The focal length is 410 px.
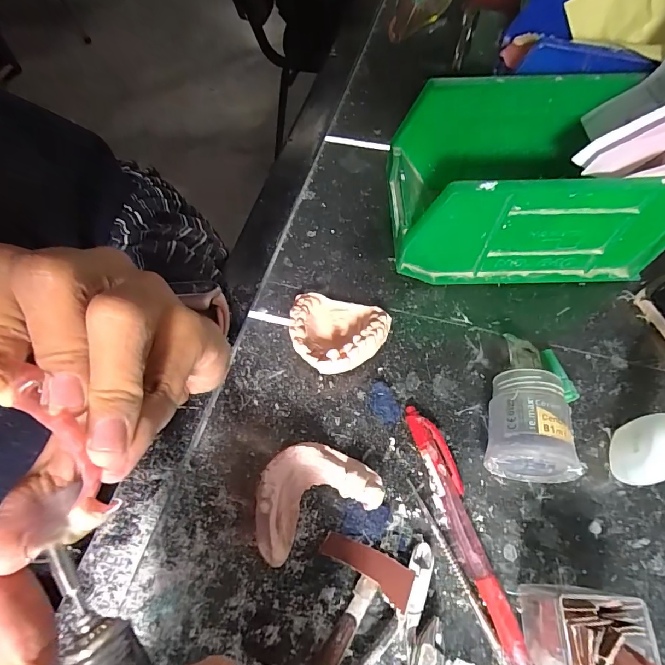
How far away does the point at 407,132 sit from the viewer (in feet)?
0.927

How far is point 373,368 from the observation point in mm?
265

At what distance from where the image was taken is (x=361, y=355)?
0.247 m

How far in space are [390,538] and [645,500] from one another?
0.470 feet

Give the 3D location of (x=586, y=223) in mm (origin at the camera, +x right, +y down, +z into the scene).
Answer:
(151, -65, 243)

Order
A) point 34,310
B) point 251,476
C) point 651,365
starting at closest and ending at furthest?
point 34,310 → point 251,476 → point 651,365

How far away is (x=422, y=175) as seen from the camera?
315 millimetres

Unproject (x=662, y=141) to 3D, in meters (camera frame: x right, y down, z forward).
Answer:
(0.171, -0.099, 0.212)

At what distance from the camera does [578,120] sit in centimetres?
27.3

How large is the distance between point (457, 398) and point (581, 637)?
125 millimetres

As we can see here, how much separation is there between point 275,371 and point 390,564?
12.8cm

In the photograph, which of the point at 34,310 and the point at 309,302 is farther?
the point at 309,302

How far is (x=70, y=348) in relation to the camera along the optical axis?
4.79 inches

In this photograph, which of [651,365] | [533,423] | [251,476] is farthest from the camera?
[651,365]

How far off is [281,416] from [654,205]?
246 mm

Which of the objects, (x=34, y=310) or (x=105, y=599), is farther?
(x=105, y=599)

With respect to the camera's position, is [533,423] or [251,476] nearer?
[533,423]

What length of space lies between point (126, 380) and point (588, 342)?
0.902 feet

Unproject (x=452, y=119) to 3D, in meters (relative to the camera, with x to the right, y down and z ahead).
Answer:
(0.080, -0.142, 0.274)

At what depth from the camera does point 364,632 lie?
20.3 centimetres

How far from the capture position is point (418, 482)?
9.13 inches

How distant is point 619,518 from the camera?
0.726ft

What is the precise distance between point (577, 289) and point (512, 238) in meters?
0.075
